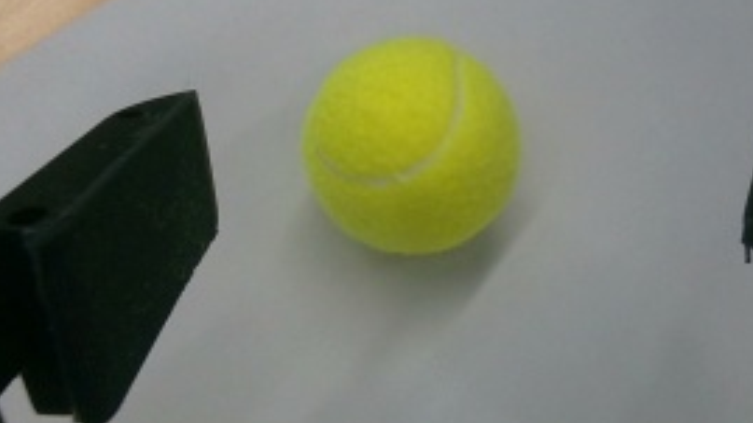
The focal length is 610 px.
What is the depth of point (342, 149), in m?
0.164
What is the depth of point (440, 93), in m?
0.165
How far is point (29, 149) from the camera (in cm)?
21.1
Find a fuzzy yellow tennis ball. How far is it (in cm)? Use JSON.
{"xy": [410, 138], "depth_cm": 16.0}
